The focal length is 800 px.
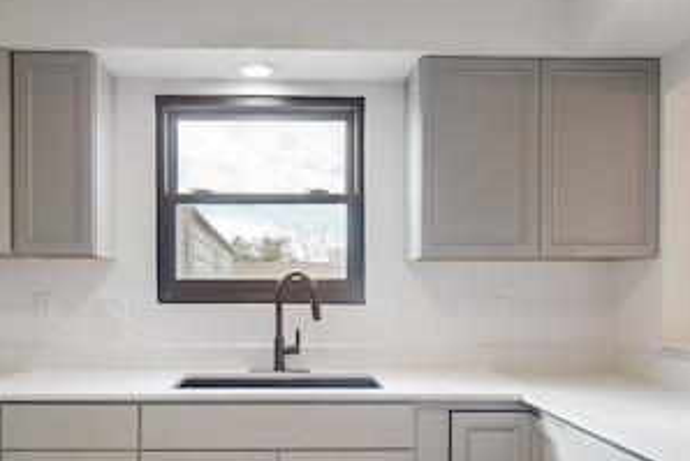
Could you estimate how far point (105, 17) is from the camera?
8.97 ft

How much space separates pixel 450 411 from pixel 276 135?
1346 mm

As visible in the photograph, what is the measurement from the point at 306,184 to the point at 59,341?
1157 mm

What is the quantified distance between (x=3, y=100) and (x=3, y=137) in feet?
0.42

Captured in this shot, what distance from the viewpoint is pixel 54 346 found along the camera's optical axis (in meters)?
3.00

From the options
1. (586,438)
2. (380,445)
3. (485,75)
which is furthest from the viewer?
(485,75)

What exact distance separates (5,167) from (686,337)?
2445mm

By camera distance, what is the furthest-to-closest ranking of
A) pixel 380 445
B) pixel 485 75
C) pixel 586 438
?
pixel 485 75
pixel 380 445
pixel 586 438

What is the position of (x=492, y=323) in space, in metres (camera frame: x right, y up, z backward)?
(0.58, -0.37, -3.19)

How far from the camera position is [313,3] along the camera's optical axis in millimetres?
2808

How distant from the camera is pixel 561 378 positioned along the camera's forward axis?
2.95 metres

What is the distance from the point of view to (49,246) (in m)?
2.71

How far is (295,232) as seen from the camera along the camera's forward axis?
3206 mm

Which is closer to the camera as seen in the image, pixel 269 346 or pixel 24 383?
pixel 24 383

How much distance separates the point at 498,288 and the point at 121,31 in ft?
5.63

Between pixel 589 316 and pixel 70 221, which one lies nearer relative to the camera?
pixel 70 221

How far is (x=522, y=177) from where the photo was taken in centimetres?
292

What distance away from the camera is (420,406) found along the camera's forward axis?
251 cm

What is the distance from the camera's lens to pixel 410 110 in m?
3.10

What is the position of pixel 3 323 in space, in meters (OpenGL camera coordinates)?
(-1.33, -0.36, -2.98)

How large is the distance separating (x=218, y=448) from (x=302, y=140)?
4.41ft

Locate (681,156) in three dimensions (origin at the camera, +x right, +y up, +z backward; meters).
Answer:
(1.18, 0.25, -2.92)
